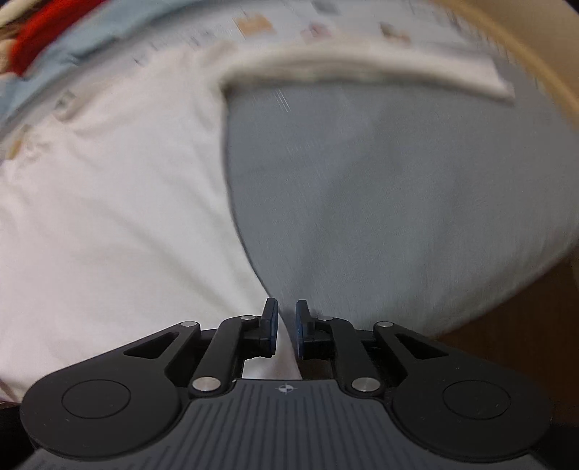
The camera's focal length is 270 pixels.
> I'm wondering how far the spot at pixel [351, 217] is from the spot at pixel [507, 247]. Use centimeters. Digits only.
15.8
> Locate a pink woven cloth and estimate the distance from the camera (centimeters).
Pink woven cloth not found.
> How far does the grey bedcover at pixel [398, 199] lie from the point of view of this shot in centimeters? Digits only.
22.1
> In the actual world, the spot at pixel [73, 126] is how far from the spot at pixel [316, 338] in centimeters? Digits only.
52.0
